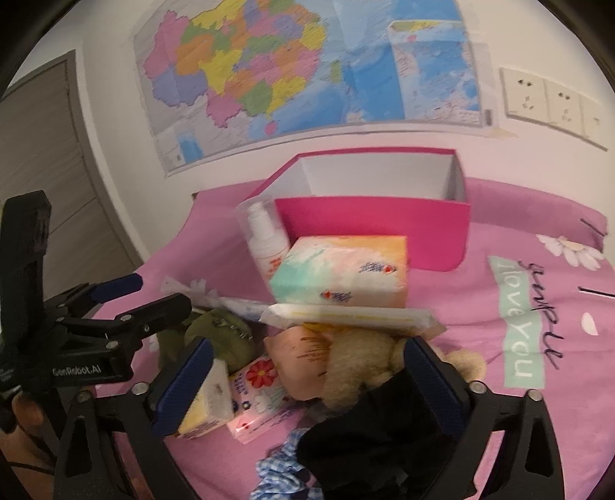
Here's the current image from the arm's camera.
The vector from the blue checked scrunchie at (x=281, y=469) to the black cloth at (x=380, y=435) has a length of 8.0 cm.
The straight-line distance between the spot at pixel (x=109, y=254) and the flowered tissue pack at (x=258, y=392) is 139.7 cm.
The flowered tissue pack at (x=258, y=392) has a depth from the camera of 17.3 cm.
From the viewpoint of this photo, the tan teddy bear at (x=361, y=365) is 15.1 cm away.
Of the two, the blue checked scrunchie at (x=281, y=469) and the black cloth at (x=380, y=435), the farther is the blue checked scrunchie.
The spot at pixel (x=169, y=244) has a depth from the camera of 52.1 cm.
